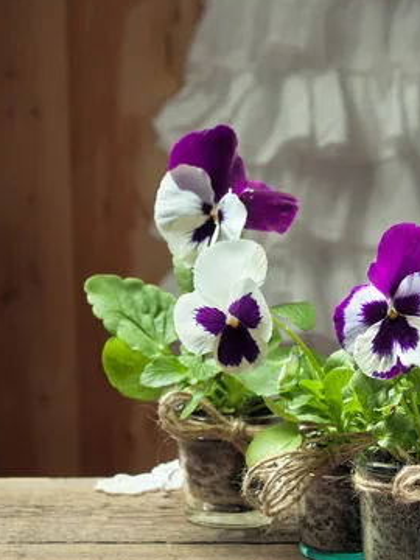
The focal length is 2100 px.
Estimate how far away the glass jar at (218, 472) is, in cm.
108.5
